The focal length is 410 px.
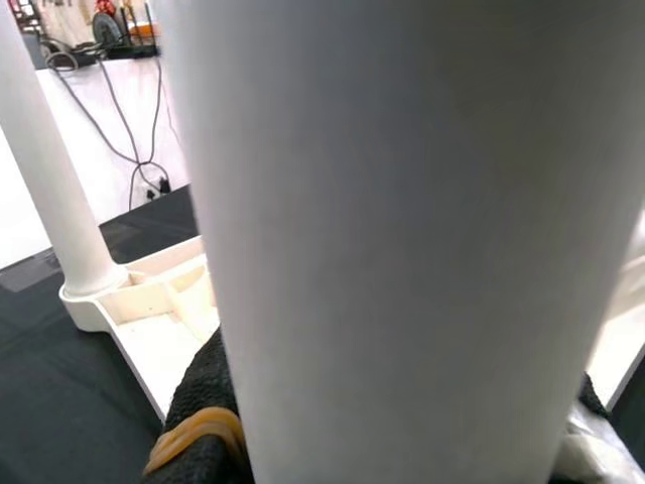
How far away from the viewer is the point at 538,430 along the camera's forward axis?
61 millimetres

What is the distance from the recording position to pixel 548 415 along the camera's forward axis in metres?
0.060

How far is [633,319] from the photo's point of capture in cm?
25.9

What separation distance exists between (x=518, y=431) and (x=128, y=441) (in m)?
0.241

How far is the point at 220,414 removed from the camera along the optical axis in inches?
2.58

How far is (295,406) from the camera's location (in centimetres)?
5.9

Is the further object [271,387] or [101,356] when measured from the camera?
[101,356]

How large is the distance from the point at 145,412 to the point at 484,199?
267mm

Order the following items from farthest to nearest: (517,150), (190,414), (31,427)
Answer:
(31,427)
(190,414)
(517,150)

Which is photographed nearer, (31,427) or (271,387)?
(271,387)

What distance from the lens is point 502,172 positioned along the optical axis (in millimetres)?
44

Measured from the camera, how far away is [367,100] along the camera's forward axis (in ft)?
0.139

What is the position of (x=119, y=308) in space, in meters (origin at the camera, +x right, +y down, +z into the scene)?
(-0.152, 0.053, 0.303)

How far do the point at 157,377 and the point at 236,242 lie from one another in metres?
0.233

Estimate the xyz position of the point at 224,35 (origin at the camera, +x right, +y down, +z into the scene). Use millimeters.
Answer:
(-11, -22, 44)

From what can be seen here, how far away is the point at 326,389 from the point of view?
0.186ft

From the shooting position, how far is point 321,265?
0.162 ft

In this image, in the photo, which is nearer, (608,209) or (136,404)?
(608,209)

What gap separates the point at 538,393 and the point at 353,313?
3.0cm

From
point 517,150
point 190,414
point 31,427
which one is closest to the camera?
point 517,150

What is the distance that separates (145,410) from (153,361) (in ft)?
0.097

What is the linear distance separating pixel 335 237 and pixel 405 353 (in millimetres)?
18

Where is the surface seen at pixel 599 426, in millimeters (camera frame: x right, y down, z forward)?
(44, 30, 65)
